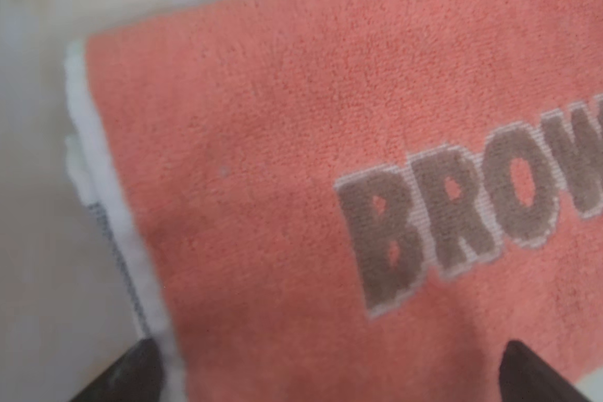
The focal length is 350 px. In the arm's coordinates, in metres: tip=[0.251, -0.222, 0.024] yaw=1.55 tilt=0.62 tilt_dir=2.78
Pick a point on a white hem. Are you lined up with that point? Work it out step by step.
White hem: pixel (109, 201)
Going straight down, the gripper lands at: (318, 354)
Offset right in the picture ≈ -0.057 m
Offset up in the picture ≈ 0.041 m
Picture right, in the arm's axes = (cos(yaw), sin(yaw)) = (cos(1.55), sin(1.55)) = (0.021, 1.000)
Picture up, in the arm's axes = (-sin(yaw), cos(yaw)) = (-1.000, 0.021)
Move = offset right × picture right + offset up × picture up = -0.057 × (0.021, 1.000) + 0.041 × (-1.000, 0.021) = (-0.042, -0.056) m
Target = tip + move = (0.251, -0.222) + (-0.042, -0.056) = (0.209, -0.278) m
Distance to move = √((-0.042)² + (-0.056)²) = 0.070 m
Lined up (within 0.02 m)? 0.070 ≥ 0.02, so no
